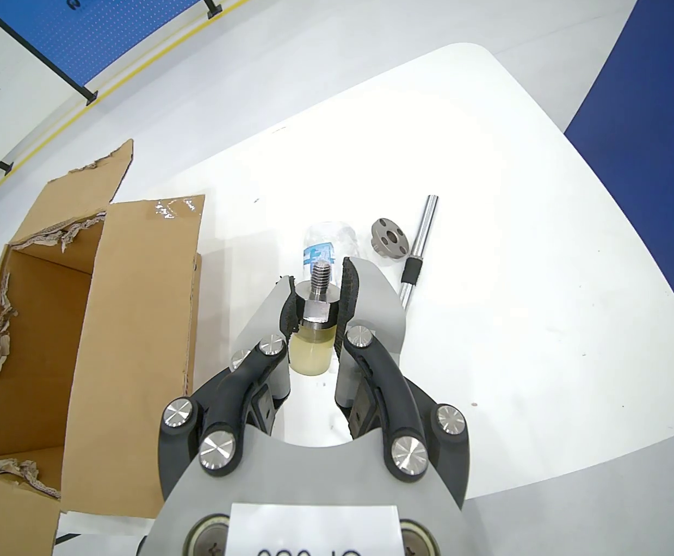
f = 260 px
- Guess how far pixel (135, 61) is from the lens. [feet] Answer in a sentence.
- The photo places pixel (135, 61) at a depth of 6.7 feet.
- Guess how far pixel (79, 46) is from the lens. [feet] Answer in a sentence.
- The photo places pixel (79, 46) at a depth of 5.8 feet.
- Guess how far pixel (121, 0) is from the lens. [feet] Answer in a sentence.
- The photo places pixel (121, 0) at a depth of 5.3 feet.
